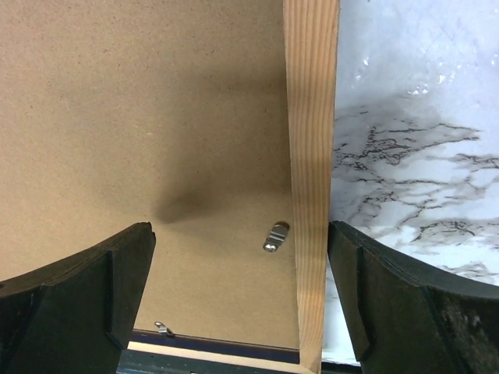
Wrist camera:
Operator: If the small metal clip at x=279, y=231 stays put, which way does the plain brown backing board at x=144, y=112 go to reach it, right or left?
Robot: Right
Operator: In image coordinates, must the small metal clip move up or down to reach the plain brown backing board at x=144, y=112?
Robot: Up
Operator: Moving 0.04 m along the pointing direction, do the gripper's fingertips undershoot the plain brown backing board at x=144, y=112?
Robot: No
